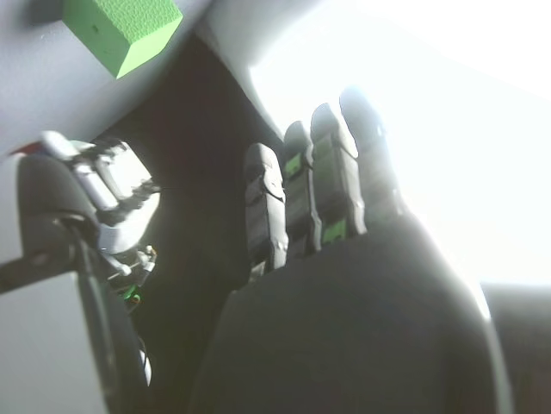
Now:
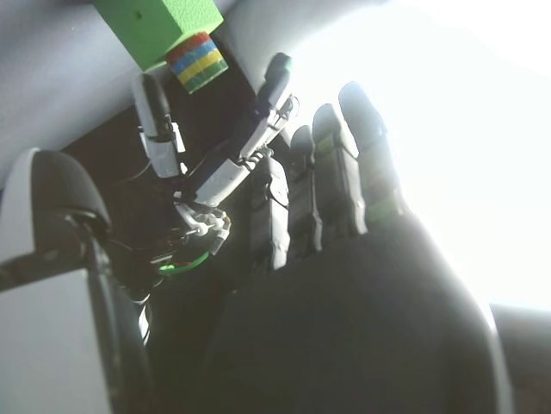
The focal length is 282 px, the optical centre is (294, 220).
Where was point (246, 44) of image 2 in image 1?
[228, 42]
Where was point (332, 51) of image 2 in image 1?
[313, 39]
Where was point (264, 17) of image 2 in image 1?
[243, 13]
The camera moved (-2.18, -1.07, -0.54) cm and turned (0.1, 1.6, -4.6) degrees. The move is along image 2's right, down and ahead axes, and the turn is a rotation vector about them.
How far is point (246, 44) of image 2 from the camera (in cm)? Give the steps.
Same point in image 1: (228, 42)
Lens distortion: small
With the camera's turn undone = (228, 42) rotated by (-0.1, -1.6, 4.6) degrees = (234, 37)
Parallax in x = 234 − 246 = -12 px
Pixels from centre = 234 − 294 = -60 px
Depth = (focal length × move right − pixels from centre × move ahead) ÷ parallax = (282 × (-2.18) − (-60) × (-0.54)) ÷ (-12) = (-614.76 − 32.4) ÷ (-12) = -647.16 ÷ (-12) = 53.9 cm
